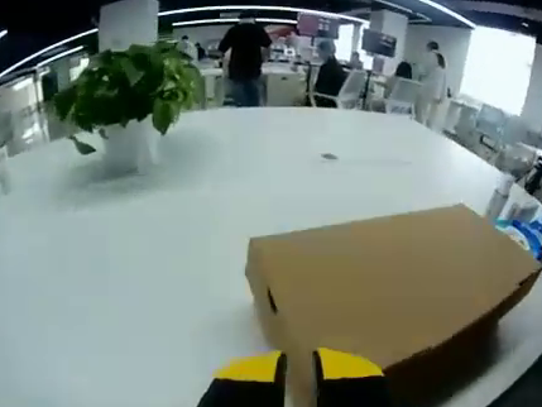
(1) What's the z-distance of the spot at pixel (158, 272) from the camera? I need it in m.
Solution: 0.322 metres
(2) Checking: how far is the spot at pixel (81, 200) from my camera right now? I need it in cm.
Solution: 47.7 centimetres
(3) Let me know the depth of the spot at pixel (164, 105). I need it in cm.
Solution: 47.4 centimetres
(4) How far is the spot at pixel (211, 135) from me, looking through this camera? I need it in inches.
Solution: 30.6 inches
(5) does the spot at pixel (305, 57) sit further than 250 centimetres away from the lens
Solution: Yes
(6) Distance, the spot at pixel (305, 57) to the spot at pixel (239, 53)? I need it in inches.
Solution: 43.6 inches
